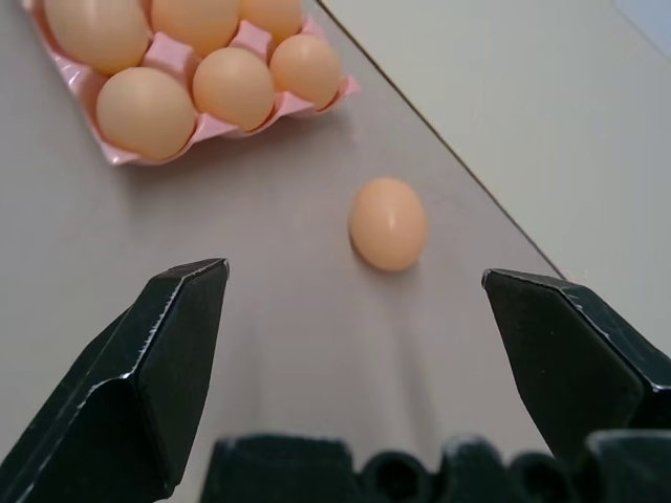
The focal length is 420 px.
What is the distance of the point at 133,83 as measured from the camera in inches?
6.89

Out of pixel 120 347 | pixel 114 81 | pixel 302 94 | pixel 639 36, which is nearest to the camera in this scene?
pixel 120 347

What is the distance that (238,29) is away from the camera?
21.7 centimetres

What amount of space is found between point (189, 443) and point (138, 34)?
185 millimetres

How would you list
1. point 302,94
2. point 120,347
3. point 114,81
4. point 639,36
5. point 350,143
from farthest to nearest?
point 639,36
point 350,143
point 302,94
point 114,81
point 120,347

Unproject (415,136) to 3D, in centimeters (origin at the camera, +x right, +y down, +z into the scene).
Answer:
(5.6, -7.5, 27.4)

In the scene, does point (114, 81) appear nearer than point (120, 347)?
No

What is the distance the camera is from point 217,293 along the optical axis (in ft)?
0.303

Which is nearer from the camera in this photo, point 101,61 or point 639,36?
point 101,61

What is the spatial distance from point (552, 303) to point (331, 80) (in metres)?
0.179

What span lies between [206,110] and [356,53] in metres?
0.146

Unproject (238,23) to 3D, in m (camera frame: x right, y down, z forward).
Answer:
(-0.049, -0.120, 0.218)

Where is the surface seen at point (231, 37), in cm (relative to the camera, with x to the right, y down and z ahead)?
(-5.2, -11.1, 21.4)

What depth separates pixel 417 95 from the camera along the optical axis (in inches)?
11.46

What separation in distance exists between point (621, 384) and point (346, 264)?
0.515ft

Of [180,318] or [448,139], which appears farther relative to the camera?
[448,139]

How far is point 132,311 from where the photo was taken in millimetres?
66

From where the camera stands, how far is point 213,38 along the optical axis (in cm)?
20.6

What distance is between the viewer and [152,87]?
176 millimetres

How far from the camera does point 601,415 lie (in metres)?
0.064

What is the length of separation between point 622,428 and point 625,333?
0.014m

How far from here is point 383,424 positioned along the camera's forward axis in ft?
0.596

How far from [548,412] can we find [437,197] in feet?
0.629
